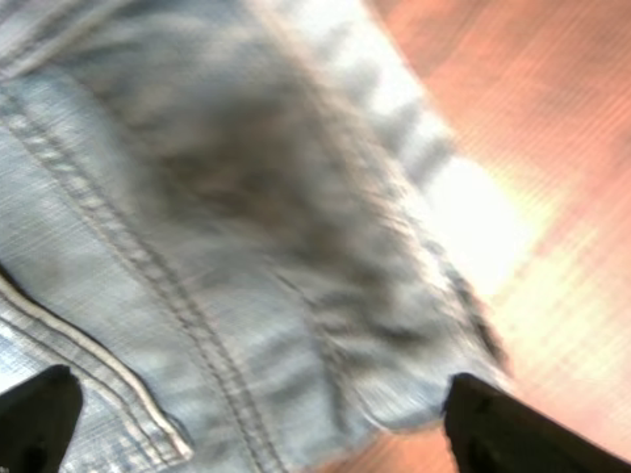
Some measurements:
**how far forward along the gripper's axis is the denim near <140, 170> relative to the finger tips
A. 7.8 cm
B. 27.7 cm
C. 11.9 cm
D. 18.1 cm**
A.

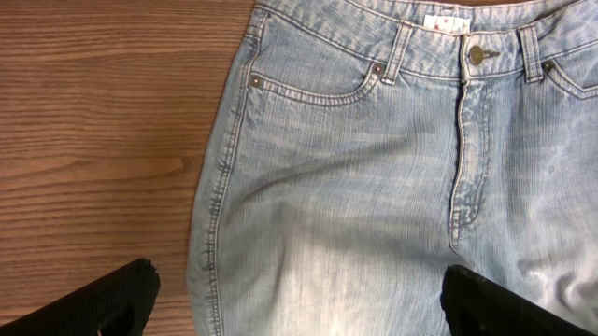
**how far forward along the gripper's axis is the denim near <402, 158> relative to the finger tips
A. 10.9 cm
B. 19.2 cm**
B.

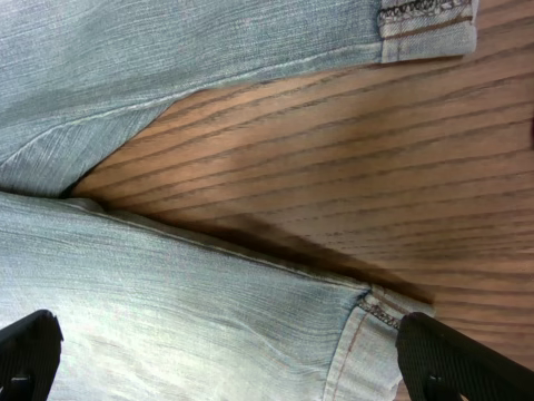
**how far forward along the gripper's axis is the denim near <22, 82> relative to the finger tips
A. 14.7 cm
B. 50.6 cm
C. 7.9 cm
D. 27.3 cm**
A.

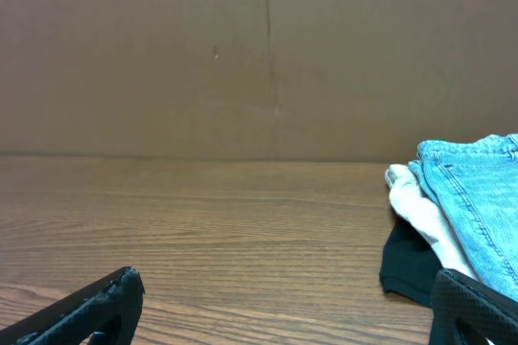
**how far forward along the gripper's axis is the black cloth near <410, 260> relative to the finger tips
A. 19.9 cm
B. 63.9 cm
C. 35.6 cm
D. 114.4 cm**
A.

